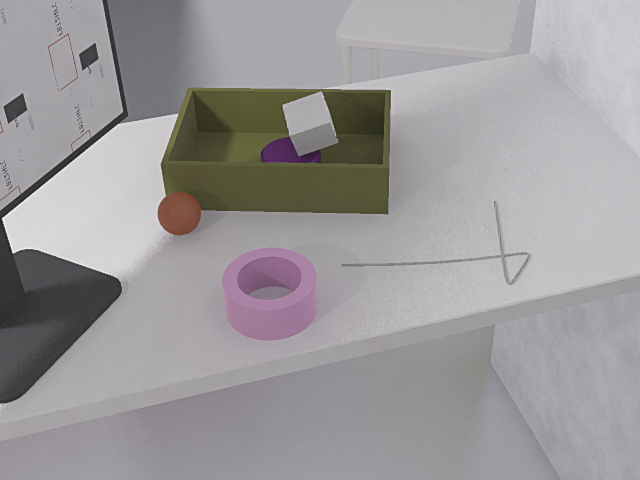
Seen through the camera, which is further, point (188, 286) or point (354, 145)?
point (354, 145)

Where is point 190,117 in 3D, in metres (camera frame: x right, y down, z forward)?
(-0.189, -0.179, 1.356)

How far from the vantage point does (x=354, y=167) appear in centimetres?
120.1

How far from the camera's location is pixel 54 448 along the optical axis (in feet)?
6.330

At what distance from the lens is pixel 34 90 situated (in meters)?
1.015

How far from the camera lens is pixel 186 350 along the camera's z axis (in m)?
1.058

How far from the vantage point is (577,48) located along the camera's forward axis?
1440 millimetres

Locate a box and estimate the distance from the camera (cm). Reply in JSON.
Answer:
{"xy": [309, 124], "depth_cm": 125.9}

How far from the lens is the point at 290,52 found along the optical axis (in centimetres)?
325.0

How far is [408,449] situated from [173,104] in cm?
154.3

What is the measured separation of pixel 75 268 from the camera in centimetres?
116.0

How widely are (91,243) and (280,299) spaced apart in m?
0.309

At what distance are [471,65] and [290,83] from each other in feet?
5.195

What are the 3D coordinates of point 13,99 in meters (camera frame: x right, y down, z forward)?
(-0.327, -0.150, 0.989)

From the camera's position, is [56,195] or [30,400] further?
[56,195]

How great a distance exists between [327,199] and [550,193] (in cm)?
30.8

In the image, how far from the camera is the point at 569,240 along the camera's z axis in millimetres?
1191

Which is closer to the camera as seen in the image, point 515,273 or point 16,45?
point 16,45
